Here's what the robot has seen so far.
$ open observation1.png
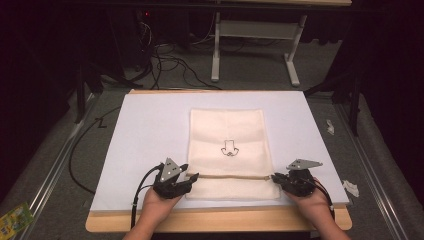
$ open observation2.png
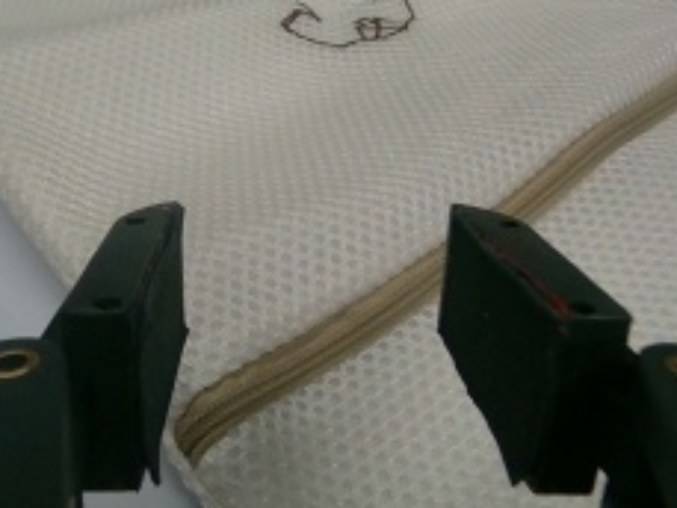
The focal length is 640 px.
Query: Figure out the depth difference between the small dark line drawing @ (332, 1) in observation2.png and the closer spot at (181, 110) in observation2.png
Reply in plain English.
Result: 5.1 centimetres, approximately.
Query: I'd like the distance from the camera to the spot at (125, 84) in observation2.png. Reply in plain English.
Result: I'd say 21.1 centimetres.
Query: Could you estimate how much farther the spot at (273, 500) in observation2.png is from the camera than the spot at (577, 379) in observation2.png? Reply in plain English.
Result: By about 5.2 centimetres.
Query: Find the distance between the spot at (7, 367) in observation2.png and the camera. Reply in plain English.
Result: Roughly 6.6 centimetres.
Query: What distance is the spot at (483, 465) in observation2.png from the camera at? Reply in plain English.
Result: 14.0 centimetres, roughly.
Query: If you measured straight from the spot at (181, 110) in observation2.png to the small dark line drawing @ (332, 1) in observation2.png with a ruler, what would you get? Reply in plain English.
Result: Roughly 9.1 centimetres.
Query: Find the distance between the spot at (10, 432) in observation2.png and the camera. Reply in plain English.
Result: I'd estimate 5.5 centimetres.
